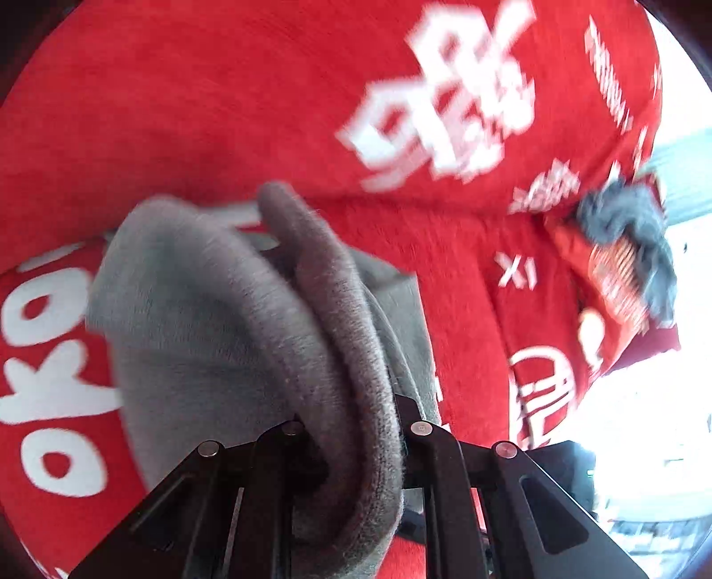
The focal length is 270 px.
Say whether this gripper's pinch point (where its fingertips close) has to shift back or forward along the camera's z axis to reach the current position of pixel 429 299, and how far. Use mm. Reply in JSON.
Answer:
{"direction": "forward", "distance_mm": 165}

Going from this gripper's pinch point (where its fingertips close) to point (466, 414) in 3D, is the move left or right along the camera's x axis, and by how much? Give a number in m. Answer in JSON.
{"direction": "right", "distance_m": 0.127}

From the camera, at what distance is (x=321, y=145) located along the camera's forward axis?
0.550ft

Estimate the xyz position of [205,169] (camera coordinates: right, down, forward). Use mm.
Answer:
(-98, -87, 146)

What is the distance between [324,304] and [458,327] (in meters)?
0.250

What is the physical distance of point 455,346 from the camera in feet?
0.970

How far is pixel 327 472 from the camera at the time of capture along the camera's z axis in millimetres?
70

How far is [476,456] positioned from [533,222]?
0.543m

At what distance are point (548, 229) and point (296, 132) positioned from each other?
53.7cm

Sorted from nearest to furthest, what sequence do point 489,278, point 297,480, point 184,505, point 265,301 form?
point 184,505
point 297,480
point 265,301
point 489,278

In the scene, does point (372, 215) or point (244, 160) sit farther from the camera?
point (372, 215)

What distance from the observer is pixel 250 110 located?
4.58 inches

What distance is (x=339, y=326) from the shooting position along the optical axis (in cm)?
8.9

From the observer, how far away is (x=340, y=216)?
0.266 meters

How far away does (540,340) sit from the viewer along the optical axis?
387 mm

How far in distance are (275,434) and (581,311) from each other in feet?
2.032

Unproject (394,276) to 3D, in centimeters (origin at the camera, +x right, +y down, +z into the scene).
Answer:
(3.8, -2.6, 27.0)

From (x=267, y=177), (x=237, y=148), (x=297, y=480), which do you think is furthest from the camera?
(x=267, y=177)

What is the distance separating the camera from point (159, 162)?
119mm

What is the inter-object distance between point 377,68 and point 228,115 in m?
0.087

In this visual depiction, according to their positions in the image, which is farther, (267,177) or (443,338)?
(443,338)

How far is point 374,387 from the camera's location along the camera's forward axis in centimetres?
8.1

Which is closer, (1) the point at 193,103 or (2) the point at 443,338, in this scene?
(1) the point at 193,103

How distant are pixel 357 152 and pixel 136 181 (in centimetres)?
16.0

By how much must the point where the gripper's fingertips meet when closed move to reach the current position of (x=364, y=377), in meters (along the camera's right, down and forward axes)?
(0.003, -0.012, -0.049)

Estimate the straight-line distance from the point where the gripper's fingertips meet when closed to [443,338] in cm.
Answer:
18.7

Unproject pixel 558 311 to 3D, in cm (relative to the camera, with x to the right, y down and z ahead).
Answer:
(38.3, 1.6, 41.7)
